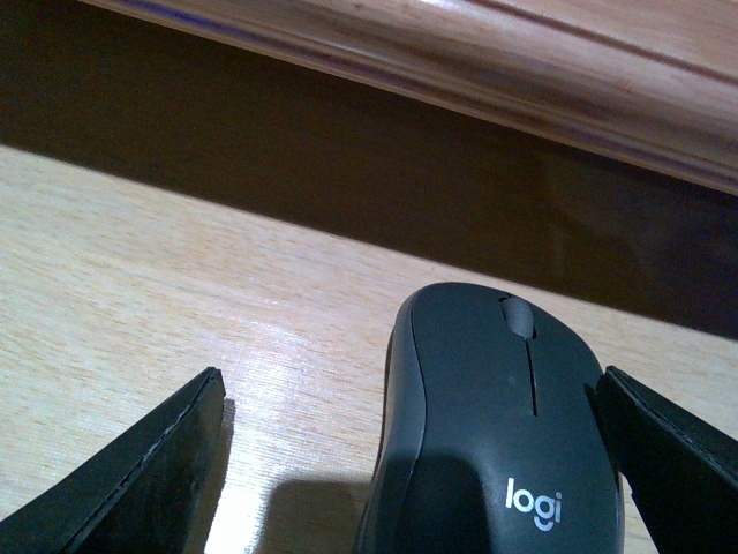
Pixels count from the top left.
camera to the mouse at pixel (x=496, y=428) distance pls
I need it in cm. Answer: 9.3 cm
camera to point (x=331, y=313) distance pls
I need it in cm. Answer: 13.5 cm
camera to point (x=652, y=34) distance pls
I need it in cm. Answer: 9.5 cm
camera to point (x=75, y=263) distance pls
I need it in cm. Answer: 12.7 cm
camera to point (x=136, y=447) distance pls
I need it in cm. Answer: 7.3 cm
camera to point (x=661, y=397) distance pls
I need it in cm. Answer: 8.8 cm
